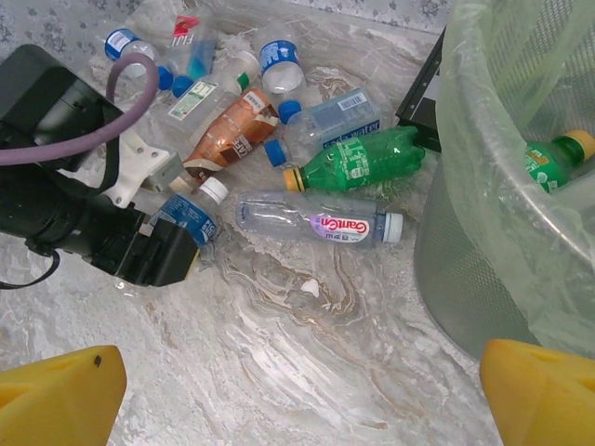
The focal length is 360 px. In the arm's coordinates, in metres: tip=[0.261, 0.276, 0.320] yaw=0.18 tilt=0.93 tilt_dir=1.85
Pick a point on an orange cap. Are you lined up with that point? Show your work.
Orange cap: pixel (292, 176)
Where the gripper would land if it went straight down: (345, 397)
Error right in the image ≈ -0.040 m
Error up in the image ≈ 0.230 m
Image right, in the arm's axes = (cos(yaw), sin(yaw)) = (cos(0.18), sin(0.18)) = (0.984, 0.179)
Image up, in the arm's axes = (-sin(yaw), cos(yaw)) = (-0.179, 0.984)
Move = error right · image right + error up · image up = -0.040 · (0.984, 0.179) + 0.230 · (-0.179, 0.984) = (-0.081, 0.219) m
Target = tip + move = (0.261, 0.276) + (-0.081, 0.219) = (0.180, 0.495) m
Distance to move = √((-0.081)² + 0.219²) = 0.233 m
Lined up (within 0.02 m)? 0.233 ≥ 0.02, so no
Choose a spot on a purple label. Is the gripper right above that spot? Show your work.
Purple label: pixel (337, 229)
Where the gripper would land if it went straight down: (345, 397)
Error right in the image ≈ 0.006 m, ignoring height (the point only appears left of the landing spot because of the viewpoint)
Error up in the image ≈ 0.157 m
Image right, in the arm's axes = (cos(yaw), sin(yaw)) = (cos(0.18), sin(0.18)) = (0.984, 0.179)
Image up, in the arm's axes = (-sin(yaw), cos(yaw)) = (-0.179, 0.984)
Move = error right · image right + error up · image up = 0.006 · (0.984, 0.179) + 0.157 · (-0.179, 0.984) = (-0.022, 0.156) m
Target = tip + move = (0.261, 0.276) + (-0.022, 0.156) = (0.239, 0.432) m
Distance to move = √((-0.022)² + 0.156²) = 0.158 m
Lined up (within 0.02 m)? 0.158 ≥ 0.02, so no
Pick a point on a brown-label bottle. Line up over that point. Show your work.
Brown-label bottle: pixel (248, 120)
Where the gripper would land if it went straight down: (345, 397)
Error right in the image ≈ -0.093 m
Error up in the image ≈ 0.311 m
Image right, in the arm's axes = (cos(yaw), sin(yaw)) = (cos(0.18), sin(0.18)) = (0.984, 0.179)
Image up, in the arm's axes = (-sin(yaw), cos(yaw)) = (-0.179, 0.984)
Move = error right · image right + error up · image up = -0.093 · (0.984, 0.179) + 0.311 · (-0.179, 0.984) = (-0.147, 0.289) m
Target = tip + move = (0.261, 0.276) + (-0.147, 0.289) = (0.114, 0.565) m
Distance to move = √((-0.147)² + 0.289²) = 0.324 m
Lined up already (within 0.02 m)? 0.324 ≥ 0.02, so no
